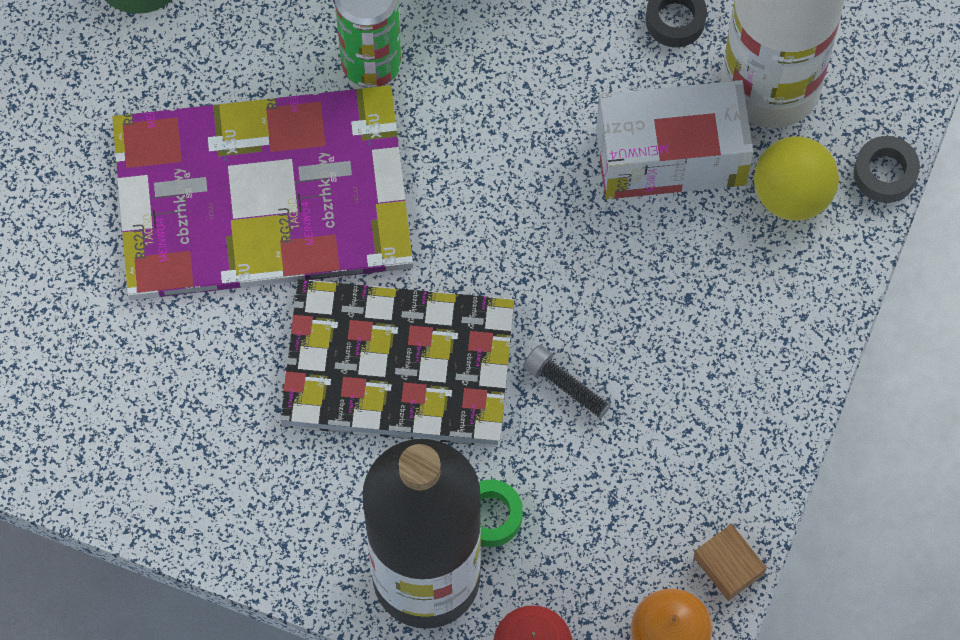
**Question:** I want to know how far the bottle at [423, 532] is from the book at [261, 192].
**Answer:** Roughly 0.46 metres

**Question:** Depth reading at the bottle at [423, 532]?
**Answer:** Roughly 2.21 metres

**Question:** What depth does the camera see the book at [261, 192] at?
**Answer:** Roughly 2.56 metres

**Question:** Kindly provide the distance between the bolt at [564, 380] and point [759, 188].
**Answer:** Roughly 0.23 metres

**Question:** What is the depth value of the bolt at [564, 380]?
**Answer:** Roughly 2.50 metres

